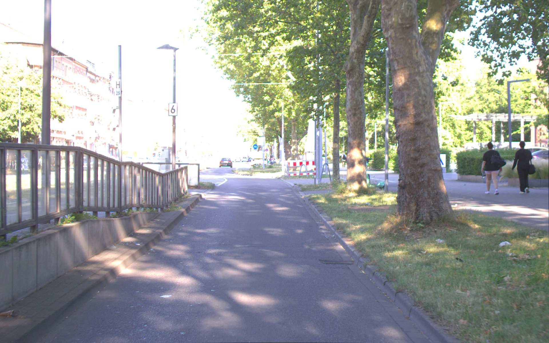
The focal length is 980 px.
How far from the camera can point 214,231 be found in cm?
1986

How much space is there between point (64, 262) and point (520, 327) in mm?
5134

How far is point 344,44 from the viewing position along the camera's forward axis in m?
37.5

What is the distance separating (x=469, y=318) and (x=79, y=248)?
199 inches

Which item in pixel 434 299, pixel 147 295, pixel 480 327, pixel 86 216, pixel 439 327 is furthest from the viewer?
pixel 86 216

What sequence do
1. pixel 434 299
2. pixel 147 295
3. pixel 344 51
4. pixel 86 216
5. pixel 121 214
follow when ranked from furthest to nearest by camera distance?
pixel 344 51
pixel 121 214
pixel 86 216
pixel 147 295
pixel 434 299

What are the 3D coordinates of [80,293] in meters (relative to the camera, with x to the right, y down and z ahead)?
(-1.99, 1.29, 10.17)

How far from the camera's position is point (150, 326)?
900 centimetres

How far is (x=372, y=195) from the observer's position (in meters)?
29.7

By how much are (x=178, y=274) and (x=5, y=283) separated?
463 cm

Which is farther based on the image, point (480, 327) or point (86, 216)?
point (86, 216)

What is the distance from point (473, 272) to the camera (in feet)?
39.0

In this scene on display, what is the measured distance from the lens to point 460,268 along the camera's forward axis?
12376 mm

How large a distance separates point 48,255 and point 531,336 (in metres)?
5.01

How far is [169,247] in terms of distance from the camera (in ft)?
54.4

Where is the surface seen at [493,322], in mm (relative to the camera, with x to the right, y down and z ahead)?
(1889, 1318, 8391)

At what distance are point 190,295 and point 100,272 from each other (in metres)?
1.37

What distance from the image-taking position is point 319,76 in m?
41.0

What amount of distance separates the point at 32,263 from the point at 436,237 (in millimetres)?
8260

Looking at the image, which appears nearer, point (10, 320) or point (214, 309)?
point (10, 320)

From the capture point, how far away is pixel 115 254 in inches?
543

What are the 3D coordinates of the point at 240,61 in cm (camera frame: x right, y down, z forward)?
(-217, -728, 6725)

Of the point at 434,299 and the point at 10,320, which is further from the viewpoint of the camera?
the point at 434,299
